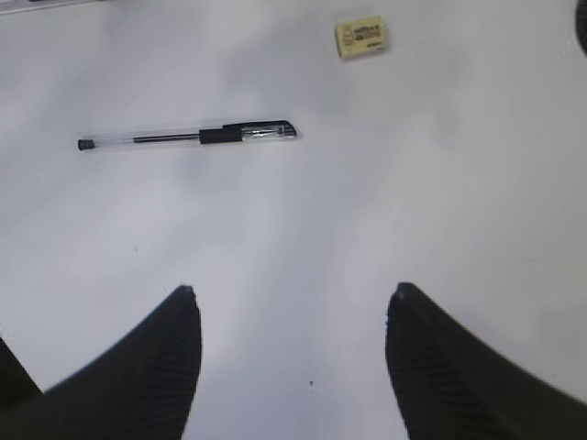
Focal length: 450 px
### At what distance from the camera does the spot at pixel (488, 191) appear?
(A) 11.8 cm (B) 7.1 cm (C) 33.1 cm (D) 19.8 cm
(C)

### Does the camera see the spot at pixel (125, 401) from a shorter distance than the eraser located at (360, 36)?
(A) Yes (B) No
(A)

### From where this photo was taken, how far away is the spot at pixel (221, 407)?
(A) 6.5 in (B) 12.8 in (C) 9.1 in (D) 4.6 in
(B)

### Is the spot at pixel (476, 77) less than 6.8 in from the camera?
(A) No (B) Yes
(A)

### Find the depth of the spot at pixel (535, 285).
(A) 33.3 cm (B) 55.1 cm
(A)

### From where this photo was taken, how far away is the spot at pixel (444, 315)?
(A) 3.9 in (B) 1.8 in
(A)

